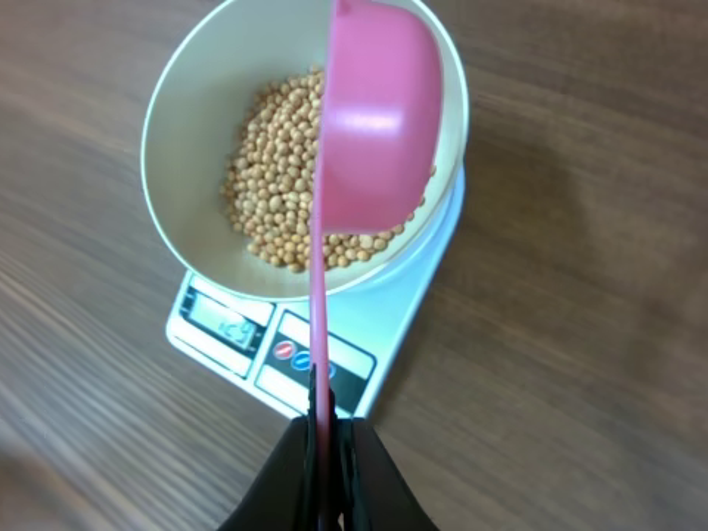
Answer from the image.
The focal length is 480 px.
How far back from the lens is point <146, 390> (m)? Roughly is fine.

0.34 meters.

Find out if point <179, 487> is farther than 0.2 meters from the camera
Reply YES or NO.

YES.

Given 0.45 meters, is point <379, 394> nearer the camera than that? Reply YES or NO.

YES.

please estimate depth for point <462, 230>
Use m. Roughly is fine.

0.30 meters.

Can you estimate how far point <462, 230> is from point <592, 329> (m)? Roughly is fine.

0.09 meters.

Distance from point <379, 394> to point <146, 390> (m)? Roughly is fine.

0.17 meters.

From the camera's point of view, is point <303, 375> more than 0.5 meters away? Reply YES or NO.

NO.

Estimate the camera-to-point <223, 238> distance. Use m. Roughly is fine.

0.27 meters.

